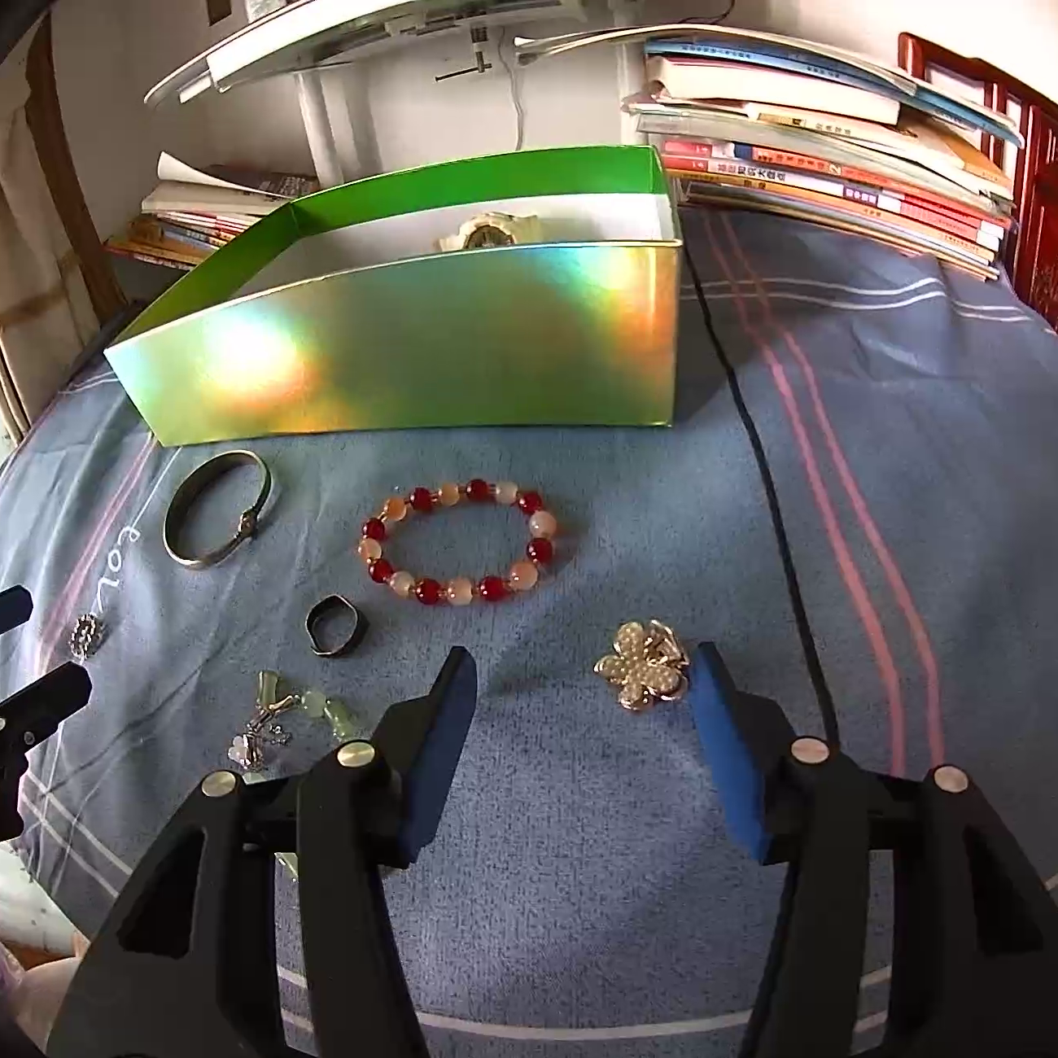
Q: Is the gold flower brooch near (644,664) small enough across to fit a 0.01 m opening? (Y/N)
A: N
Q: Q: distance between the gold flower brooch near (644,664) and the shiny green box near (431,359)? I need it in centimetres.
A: 12.4 cm
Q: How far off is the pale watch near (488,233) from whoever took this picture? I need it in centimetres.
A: 25.3 cm
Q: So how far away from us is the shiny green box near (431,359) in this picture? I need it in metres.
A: 0.164 m
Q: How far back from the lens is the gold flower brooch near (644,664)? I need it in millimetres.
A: 125 mm
